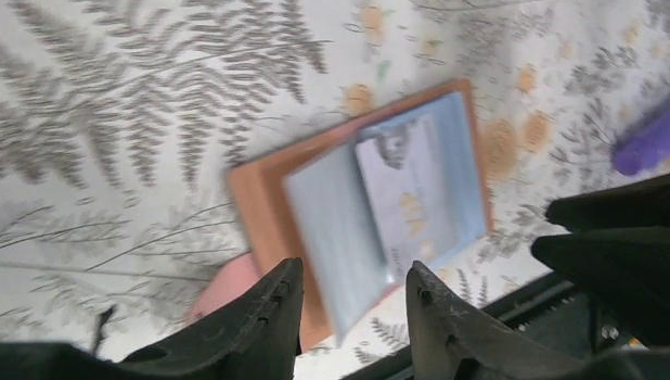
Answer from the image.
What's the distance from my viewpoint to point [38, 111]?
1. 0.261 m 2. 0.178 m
2

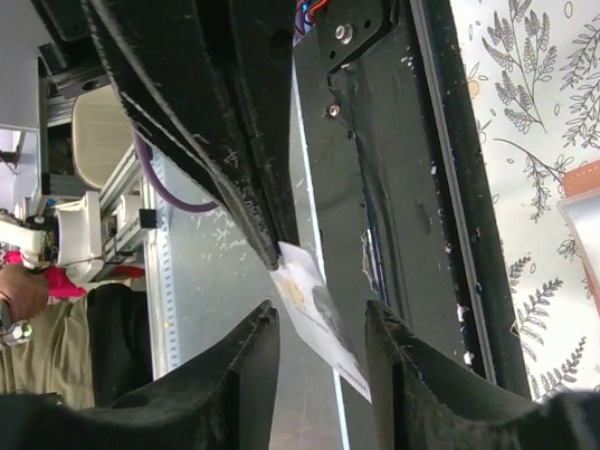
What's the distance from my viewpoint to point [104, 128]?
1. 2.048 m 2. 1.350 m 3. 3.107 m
2

